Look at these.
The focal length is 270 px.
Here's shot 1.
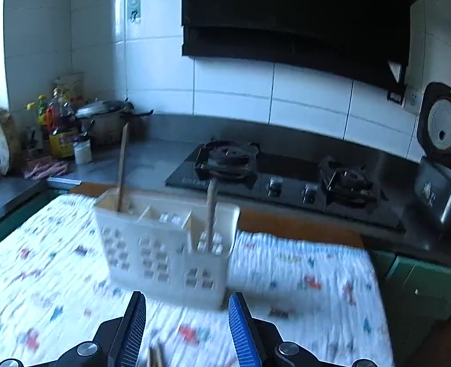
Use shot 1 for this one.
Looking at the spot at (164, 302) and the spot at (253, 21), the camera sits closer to the spot at (164, 302).
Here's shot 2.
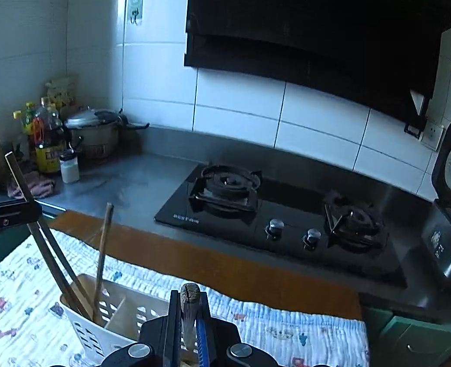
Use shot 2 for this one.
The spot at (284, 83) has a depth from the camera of 92.3 centimetres.
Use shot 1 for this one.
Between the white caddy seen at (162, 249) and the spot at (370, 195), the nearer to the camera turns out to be the white caddy seen at (162, 249).
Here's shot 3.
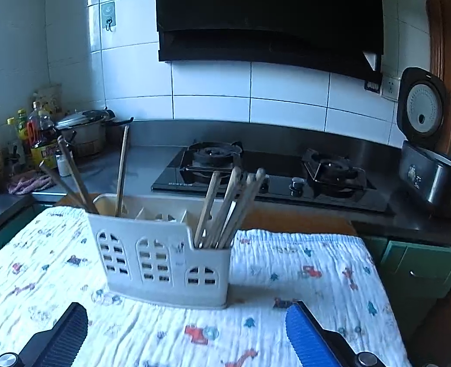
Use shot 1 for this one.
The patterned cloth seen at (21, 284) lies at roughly 33.8 centimetres from the camera.
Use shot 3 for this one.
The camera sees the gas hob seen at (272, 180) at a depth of 85.7 centimetres.
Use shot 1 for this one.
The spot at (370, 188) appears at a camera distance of 82.7 centimetres.
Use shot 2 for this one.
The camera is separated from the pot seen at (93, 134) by 92.3 centimetres.
